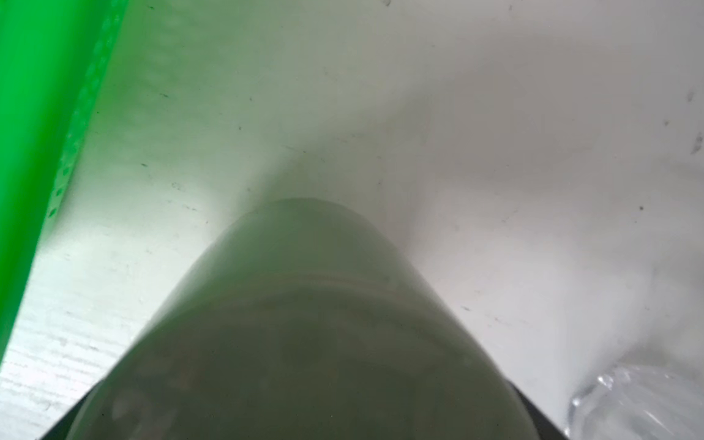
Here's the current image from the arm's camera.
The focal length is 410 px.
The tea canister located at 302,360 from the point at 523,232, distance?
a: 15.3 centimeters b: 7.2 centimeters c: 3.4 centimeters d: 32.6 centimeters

a

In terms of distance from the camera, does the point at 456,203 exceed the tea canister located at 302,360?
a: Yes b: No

a

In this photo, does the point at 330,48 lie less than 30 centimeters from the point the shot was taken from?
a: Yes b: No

a

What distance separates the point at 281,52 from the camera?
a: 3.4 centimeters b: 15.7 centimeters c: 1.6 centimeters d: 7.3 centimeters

b

